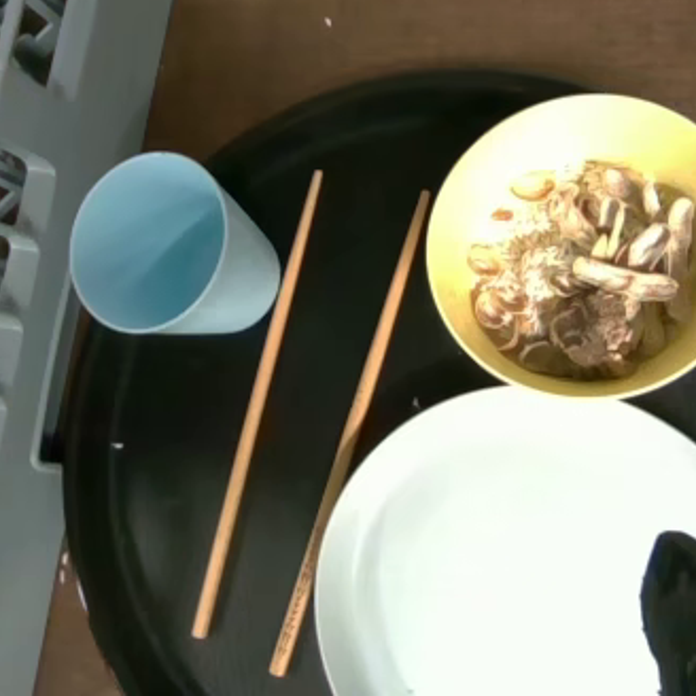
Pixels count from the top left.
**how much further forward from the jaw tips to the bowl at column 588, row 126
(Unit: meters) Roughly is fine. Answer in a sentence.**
The approach depth from the fingertips to the bowl at column 588, row 126 is about 0.22 meters.

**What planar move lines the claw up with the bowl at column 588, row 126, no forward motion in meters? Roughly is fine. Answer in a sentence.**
Depth aside, aligning with the bowl at column 588, row 126 needs a move of 0.11 meters right and 0.02 meters up.

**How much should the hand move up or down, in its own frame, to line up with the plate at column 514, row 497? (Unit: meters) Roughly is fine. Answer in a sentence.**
The up/down offset of the plate at column 514, row 497 from the tool axis, in the gripper's frame, is 0.13 meters down.

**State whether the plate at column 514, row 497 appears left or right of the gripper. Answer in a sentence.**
To grasp the plate at column 514, row 497, the jaws have to slide right.

